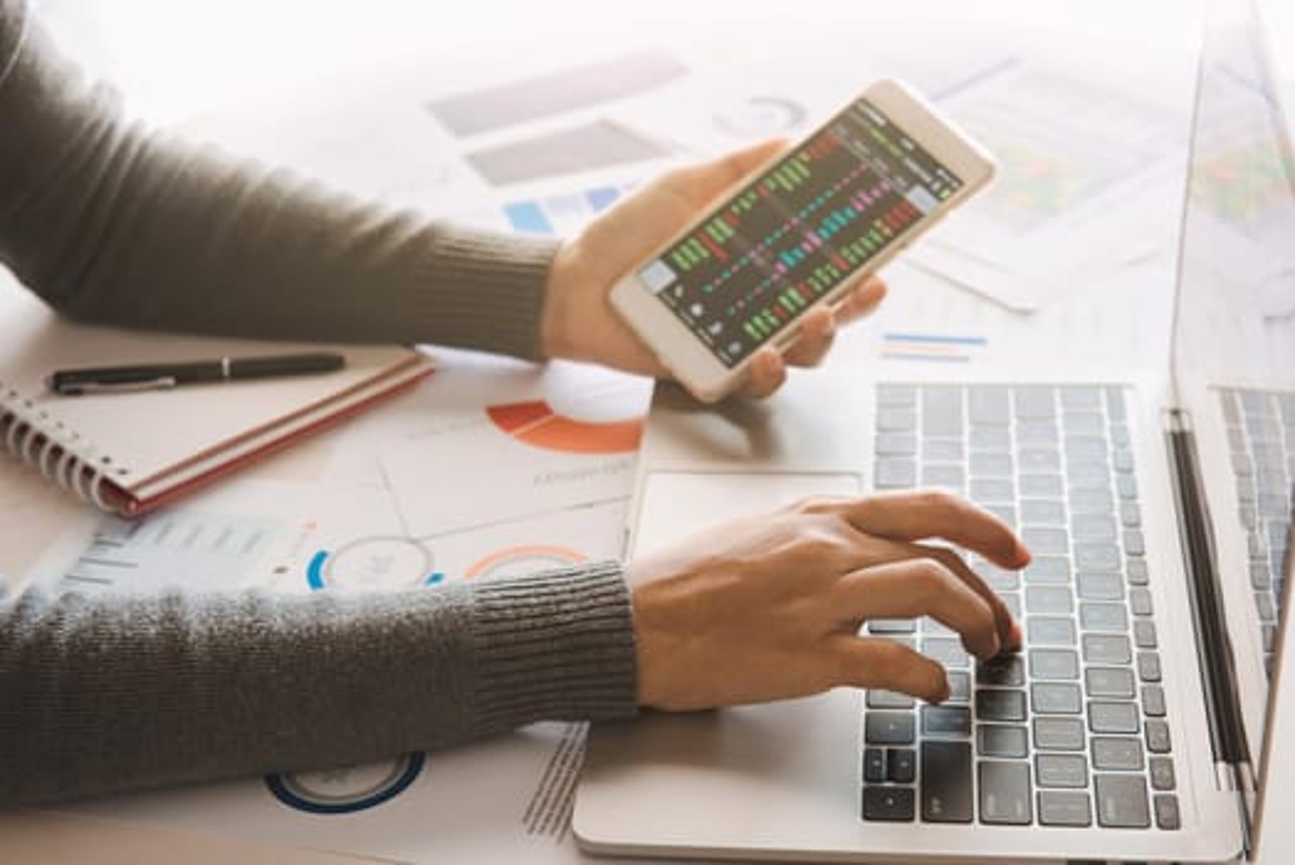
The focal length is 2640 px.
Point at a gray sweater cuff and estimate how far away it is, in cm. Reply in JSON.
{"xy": [554, 648], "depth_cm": 124.6}
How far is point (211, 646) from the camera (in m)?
1.242
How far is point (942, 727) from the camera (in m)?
1.234
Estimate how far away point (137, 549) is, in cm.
137.0
